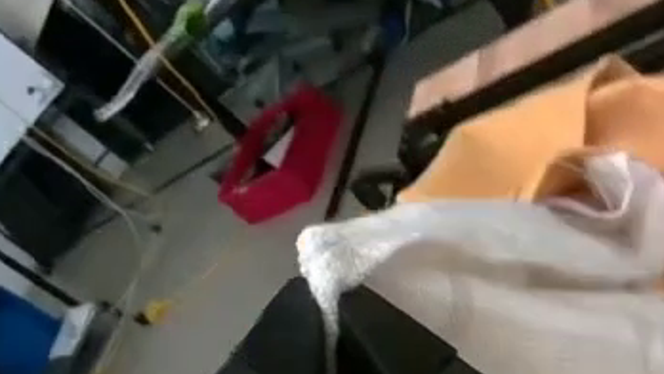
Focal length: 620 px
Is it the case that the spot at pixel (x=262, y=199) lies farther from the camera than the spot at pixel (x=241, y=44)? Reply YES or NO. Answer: NO.
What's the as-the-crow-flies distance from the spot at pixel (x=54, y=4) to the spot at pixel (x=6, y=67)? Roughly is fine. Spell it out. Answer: Forty-seven centimetres.
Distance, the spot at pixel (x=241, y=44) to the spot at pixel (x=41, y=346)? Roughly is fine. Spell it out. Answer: Two hundred two centimetres.
